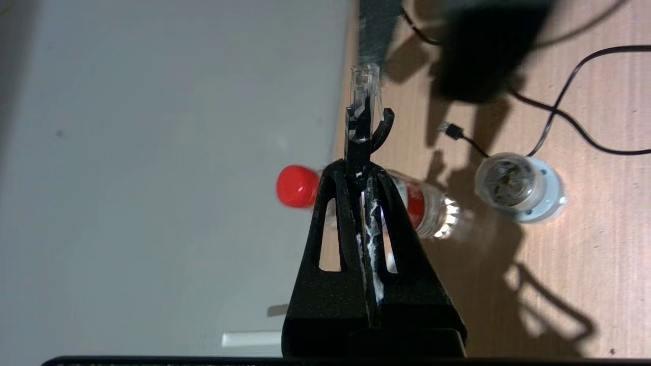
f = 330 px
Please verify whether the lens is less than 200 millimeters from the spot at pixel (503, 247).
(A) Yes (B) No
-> (B) No
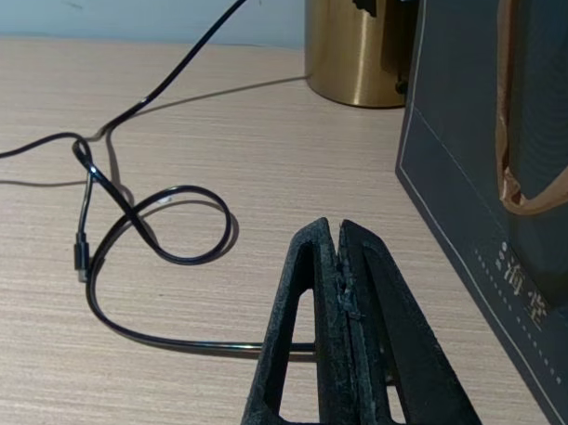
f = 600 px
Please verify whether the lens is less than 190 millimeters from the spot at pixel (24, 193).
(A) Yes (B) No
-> (B) No
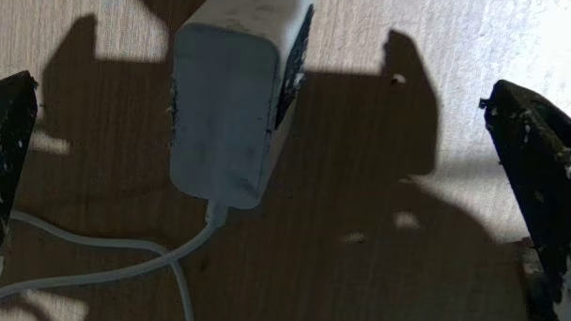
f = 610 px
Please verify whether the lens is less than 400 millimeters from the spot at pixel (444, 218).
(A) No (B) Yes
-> (B) Yes
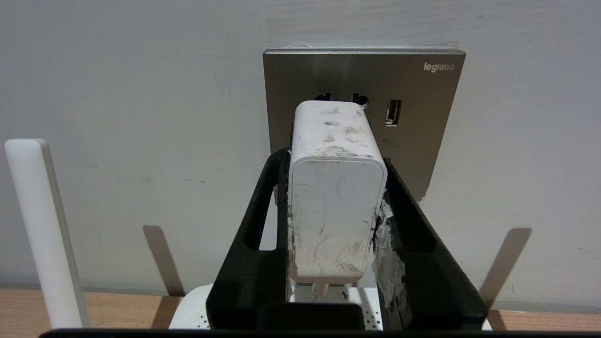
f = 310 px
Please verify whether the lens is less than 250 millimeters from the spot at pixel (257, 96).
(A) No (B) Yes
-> (B) Yes
